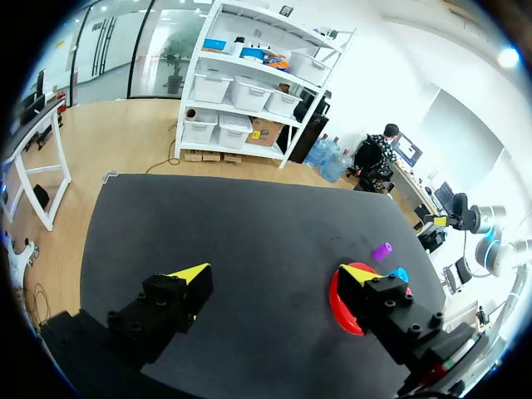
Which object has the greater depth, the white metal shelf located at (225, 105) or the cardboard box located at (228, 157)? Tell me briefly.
The cardboard box is further away.
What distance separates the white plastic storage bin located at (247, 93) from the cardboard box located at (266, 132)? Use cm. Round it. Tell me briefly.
They're about 54 cm apart.
